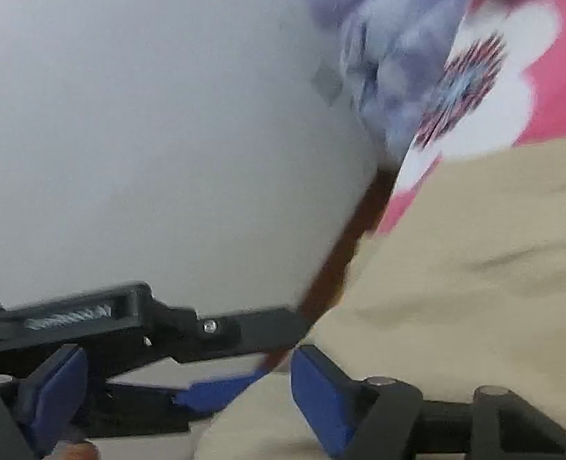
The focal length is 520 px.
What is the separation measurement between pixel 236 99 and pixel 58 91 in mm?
411

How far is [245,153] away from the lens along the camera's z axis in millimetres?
1187

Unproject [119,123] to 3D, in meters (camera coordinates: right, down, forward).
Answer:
(-0.332, -0.223, 1.014)

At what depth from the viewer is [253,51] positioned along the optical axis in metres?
1.201

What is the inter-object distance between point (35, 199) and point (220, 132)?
440 millimetres

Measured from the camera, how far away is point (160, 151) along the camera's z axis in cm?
106.5

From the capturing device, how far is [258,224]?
1206 millimetres

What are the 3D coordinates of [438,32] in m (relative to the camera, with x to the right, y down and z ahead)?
(0.271, -0.330, 0.802)

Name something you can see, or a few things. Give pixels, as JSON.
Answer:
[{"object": "trousers", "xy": [523, 307]}]

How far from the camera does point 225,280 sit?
3.799ft

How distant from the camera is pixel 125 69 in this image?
1022 mm

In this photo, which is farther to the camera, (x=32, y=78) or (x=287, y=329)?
(x=32, y=78)

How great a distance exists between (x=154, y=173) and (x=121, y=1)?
1.297ft

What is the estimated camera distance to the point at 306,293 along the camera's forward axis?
1278 mm

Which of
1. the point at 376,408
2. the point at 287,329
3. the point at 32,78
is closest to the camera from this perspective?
the point at 376,408

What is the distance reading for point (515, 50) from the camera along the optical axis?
42.4 centimetres

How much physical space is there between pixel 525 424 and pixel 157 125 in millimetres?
1058
